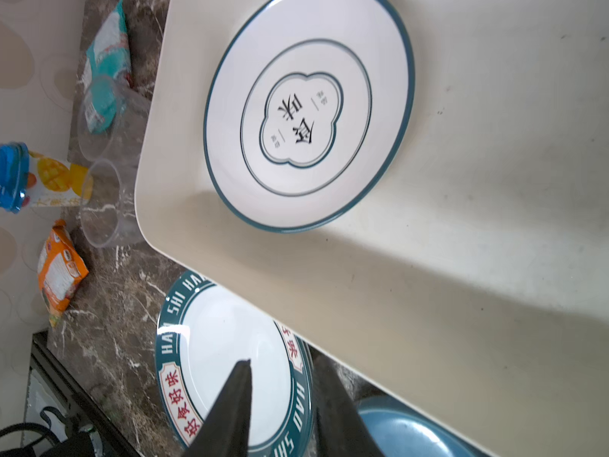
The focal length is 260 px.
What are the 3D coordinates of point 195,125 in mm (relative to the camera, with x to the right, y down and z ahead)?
(-117, -103, 264)

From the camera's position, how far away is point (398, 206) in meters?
0.20

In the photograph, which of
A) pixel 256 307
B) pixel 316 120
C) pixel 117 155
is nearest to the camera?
pixel 256 307

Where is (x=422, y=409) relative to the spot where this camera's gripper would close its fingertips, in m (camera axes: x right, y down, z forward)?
(0.064, 0.030, 0.031)

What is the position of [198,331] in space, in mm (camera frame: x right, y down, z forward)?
(-123, 111, 287)

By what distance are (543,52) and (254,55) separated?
21.1 cm

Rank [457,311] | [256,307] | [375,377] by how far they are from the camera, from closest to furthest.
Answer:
[375,377] < [256,307] < [457,311]

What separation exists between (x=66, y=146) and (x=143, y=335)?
17.76 inches

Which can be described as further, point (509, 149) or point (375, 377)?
point (509, 149)

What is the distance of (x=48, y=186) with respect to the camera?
35.8 centimetres

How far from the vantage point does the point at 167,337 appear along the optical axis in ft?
0.96

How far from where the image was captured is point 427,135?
19.3 centimetres

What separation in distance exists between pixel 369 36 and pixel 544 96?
0.378ft

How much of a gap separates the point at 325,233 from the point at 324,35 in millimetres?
152

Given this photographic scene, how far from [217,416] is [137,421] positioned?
1.366ft

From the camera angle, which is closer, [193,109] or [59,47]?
[193,109]

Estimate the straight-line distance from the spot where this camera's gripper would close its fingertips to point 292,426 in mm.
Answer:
173

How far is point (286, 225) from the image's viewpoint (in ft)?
0.70

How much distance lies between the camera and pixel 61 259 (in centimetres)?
40.5

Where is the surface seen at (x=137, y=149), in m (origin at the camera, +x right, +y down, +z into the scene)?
(-0.178, -0.078, 0.256)

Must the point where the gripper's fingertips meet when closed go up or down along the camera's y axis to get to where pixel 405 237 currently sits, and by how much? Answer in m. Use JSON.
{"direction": "up", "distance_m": 0.044}

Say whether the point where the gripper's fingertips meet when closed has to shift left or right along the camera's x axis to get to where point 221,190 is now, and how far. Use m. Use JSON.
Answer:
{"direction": "left", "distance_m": 0.073}

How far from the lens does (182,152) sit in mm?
264

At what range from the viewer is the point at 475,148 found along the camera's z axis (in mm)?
183

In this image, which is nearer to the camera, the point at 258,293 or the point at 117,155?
the point at 258,293

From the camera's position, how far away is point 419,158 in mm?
195

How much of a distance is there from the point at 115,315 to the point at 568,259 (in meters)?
0.51
